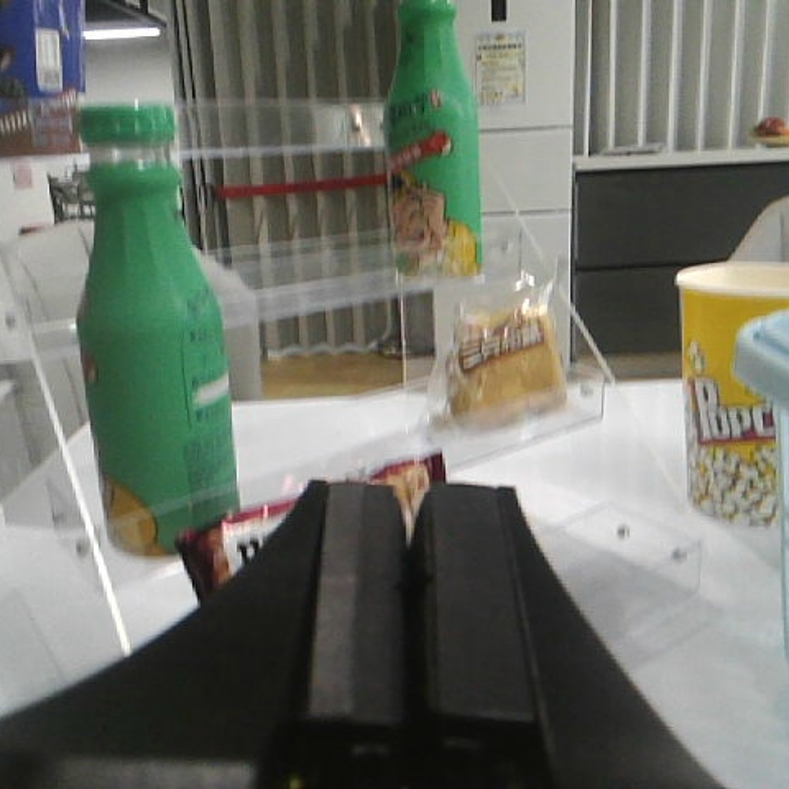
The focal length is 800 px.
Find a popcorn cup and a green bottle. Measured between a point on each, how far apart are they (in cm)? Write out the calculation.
Popcorn cup: at (730, 434), depth: about 58.5 cm
Green bottle: at (150, 313), depth: about 36.0 cm
Gap in the image plane: about 35.4 cm
Depth gap = 58.5 - 36.0 = 22.5 cm
Distance = sqrt(gap in the image plane^2 + depth gap^2) = sqrt(35.4^2 + 22.5^2) = 41.9 cm
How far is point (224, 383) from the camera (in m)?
0.393
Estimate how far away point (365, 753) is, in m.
0.072
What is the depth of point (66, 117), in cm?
43.7
